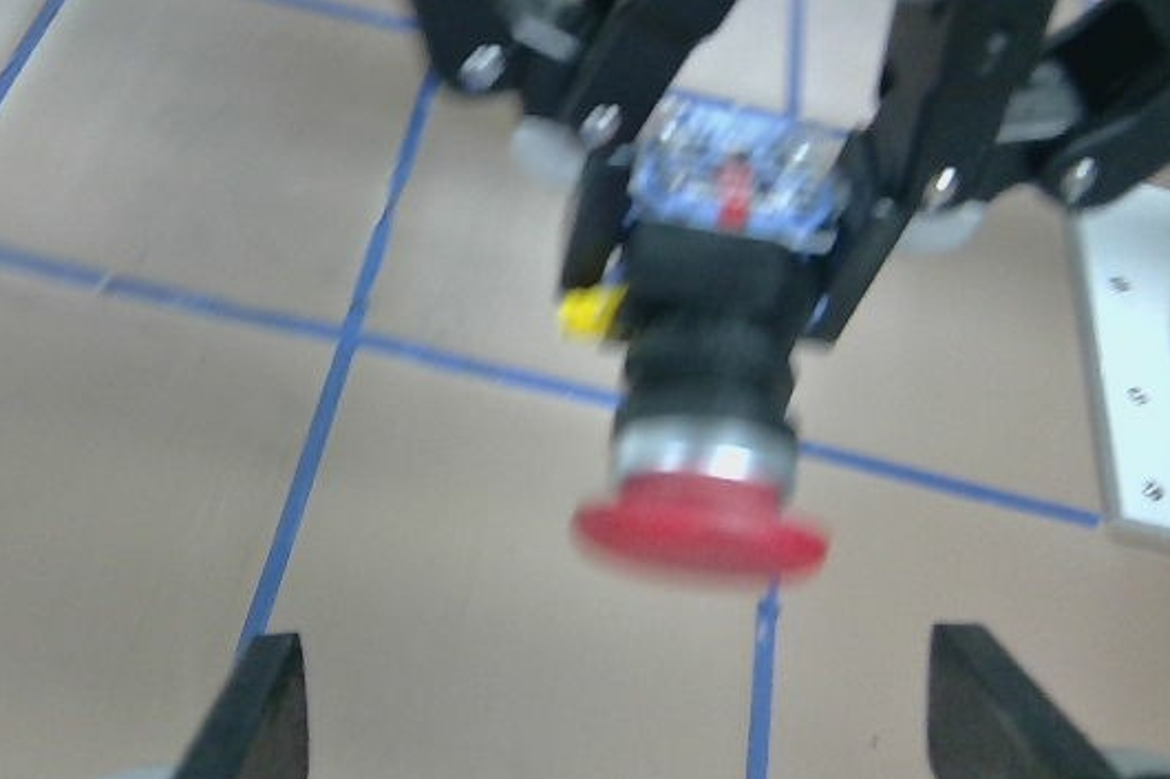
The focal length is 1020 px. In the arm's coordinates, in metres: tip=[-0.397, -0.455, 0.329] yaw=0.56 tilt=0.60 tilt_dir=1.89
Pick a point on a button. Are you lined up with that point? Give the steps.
Button: at (705, 457)
Spot straight below the gripper: (441, 753)
Error right in the picture ~ 0.021 m
Error up in the picture ~ 0.034 m
Picture right, in the arm's axes = (cos(yaw), sin(yaw)) = (cos(0.56), sin(0.56)) = (0.847, 0.531)
Picture up, in the arm's axes = (-sin(yaw), cos(yaw)) = (-0.531, 0.847)
Move = error right * picture right + error up * picture up = 0.021 * (0.847, 0.531) + 0.034 * (-0.531, 0.847) = (0.000, 0.040) m
New position = tip + move = (-0.397, -0.455) + (0.000, 0.040) = (-0.397, -0.415) m
Length of the move = sqrt(0.000**2 + 0.040**2) = 0.040 m
Lined up (within 0.02 m)? 0.040 >= 0.02, so no
